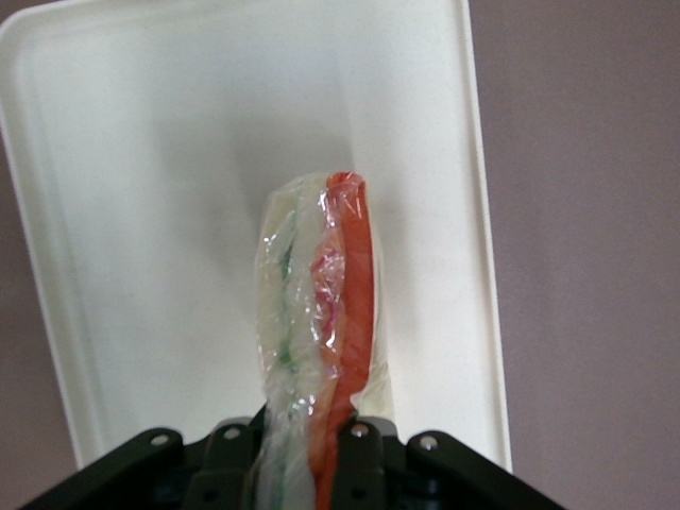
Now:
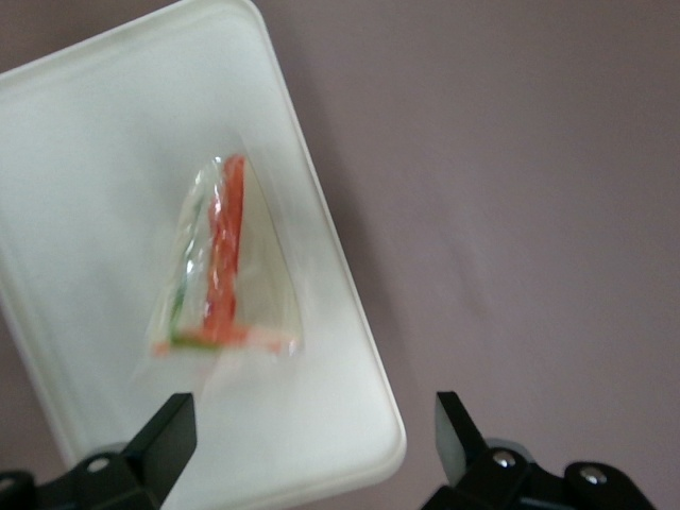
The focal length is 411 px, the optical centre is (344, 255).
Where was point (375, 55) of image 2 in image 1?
[606, 65]
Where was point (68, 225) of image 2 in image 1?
[135, 211]
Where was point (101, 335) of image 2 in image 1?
[152, 356]
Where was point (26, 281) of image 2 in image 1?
[70, 269]
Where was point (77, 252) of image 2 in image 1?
[140, 247]
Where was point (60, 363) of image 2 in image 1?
[95, 378]
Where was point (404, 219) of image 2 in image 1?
[585, 297]
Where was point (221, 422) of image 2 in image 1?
hidden
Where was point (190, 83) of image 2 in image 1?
[336, 54]
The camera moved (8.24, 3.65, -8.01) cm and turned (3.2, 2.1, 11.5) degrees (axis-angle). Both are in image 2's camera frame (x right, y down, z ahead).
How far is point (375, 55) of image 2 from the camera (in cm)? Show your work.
Match in image 1: (606, 65)
Lens distortion: small
Corrected for the turn = (606, 65) rotated by (-3.2, -2.1, -11.5) degrees = (540, 51)
Disparity in x = 540 - 375 = 165 px
Pixels from centre = 540 - 344 = 196 px
Depth = (focal length * move right - pixels from centre * move ahead) / disparity = (411 * 8.24 - 196 * (-8.01)) / 165 = (3386.64 - (-1569.96)) / 165 = 4956.6 / 165 = 30.0 cm
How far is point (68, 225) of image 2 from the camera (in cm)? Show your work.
Match in image 1: (135, 211)
Lens distortion: small
Corrected for the turn = (135, 211) rotated by (-3.2, -2.1, -11.5) degrees = (114, 278)
Disparity in y = 278 - 225 = 53 px
Pixels from centre = 278 - 255 = 23 px
Depth = (focal length * move down - pixels from centre * move ahead) / disparity = (411 * 3.65 - 23 * (-8.01)) / 53 = (1500.15 - (-184.23)) / 53 = 1684.38 / 53 = 31.8 cm
